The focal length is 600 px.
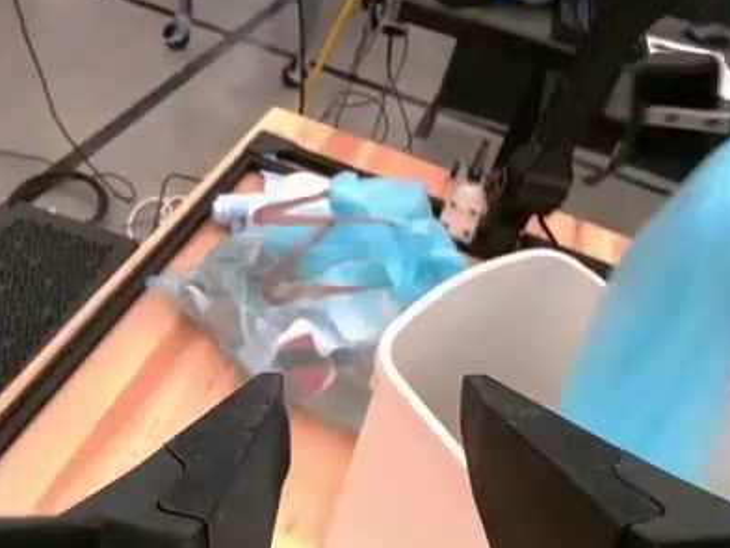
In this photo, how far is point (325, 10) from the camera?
2.967 m

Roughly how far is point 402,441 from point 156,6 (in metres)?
3.332

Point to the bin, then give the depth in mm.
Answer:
(426, 498), 331 mm

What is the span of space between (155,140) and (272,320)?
1954mm

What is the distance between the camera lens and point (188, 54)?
9.308 ft

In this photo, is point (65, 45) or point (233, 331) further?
point (65, 45)

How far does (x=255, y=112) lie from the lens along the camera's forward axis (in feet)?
8.512

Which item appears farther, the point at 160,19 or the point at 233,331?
the point at 160,19

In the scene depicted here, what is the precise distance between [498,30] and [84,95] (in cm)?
197.6

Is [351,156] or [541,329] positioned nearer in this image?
[541,329]

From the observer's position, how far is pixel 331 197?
667 mm

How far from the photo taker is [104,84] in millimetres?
2506

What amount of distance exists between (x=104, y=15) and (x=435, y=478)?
323.4 centimetres

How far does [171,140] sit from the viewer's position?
2.330 m

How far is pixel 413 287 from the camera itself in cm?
62.8

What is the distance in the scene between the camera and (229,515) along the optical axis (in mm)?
63

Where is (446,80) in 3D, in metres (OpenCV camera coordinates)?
(0.355, -0.853, 2.729)

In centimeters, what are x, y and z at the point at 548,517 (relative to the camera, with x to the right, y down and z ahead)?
(2.3, 3.0, 7.5)
